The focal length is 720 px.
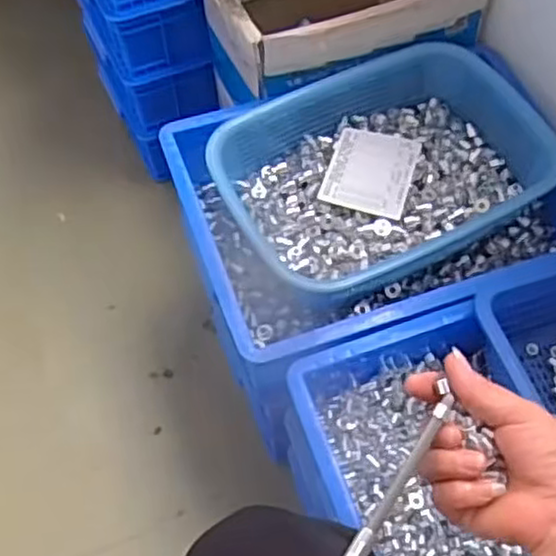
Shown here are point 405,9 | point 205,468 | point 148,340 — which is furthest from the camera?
point 148,340

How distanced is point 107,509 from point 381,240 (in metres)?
0.481

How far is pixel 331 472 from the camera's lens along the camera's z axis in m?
0.592

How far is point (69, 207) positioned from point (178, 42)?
13.09 inches

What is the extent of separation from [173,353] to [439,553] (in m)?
0.505

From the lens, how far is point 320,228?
2.473 ft

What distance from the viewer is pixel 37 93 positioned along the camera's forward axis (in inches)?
50.25

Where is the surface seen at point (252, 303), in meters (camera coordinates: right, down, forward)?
(-0.026, 0.027, 0.764)

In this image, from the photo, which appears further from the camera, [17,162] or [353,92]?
[17,162]

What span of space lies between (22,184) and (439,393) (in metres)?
0.905

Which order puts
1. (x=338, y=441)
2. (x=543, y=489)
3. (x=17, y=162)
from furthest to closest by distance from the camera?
(x=17, y=162), (x=338, y=441), (x=543, y=489)

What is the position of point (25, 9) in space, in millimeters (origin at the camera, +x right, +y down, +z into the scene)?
(-486, -519, 1431)

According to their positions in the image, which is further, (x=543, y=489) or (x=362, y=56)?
(x=362, y=56)

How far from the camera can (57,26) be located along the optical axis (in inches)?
56.09

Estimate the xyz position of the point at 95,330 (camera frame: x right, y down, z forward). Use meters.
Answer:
(-0.258, 0.075, 1.038)

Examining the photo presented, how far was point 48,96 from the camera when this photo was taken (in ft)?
4.183

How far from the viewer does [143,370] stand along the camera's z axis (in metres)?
0.999

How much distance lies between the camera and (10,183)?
1.163 metres

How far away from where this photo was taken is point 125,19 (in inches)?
35.97

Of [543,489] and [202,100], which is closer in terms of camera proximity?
[543,489]

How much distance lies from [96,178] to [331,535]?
83.8 cm

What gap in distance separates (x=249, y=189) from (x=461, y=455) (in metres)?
0.453

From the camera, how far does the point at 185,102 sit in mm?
1063
